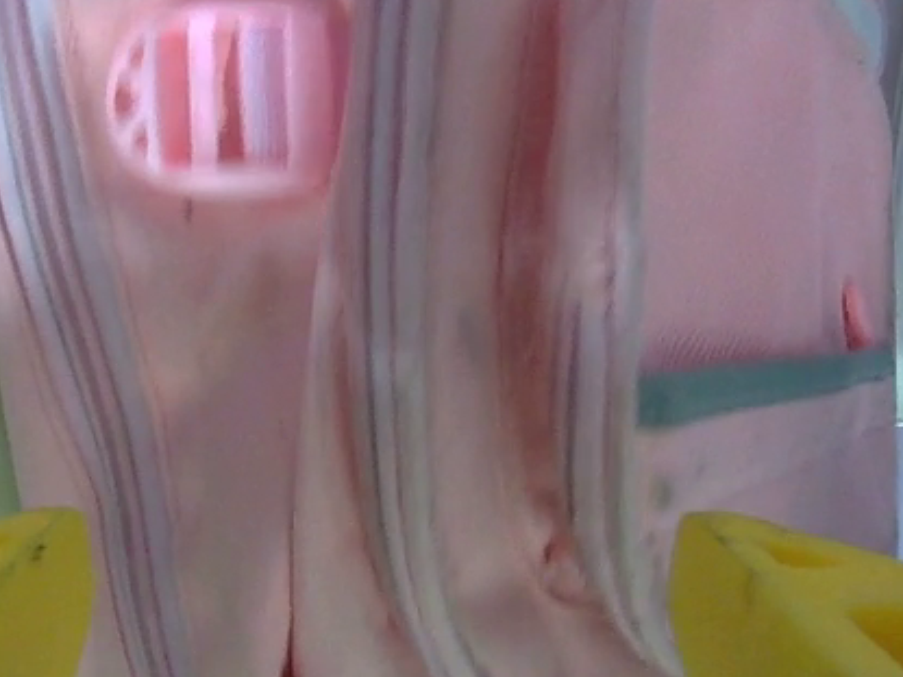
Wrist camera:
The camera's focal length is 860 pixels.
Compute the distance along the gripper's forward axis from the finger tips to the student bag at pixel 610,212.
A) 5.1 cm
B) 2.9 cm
A
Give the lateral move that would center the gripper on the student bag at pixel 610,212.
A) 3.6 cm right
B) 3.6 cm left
A
